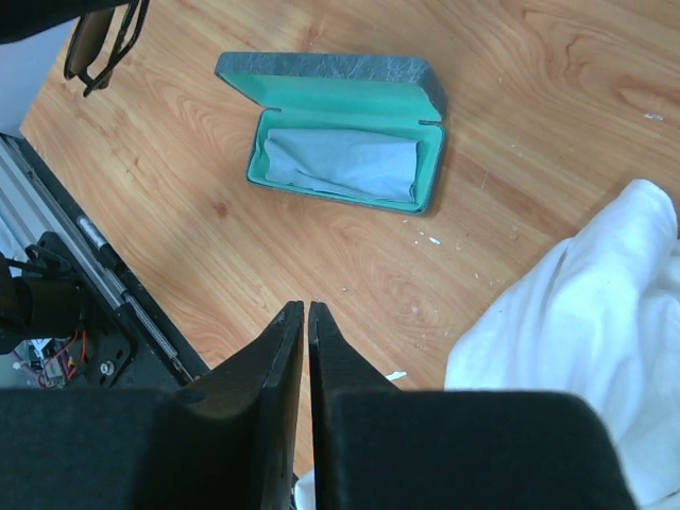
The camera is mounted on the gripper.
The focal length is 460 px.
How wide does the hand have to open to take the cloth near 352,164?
5.2cm
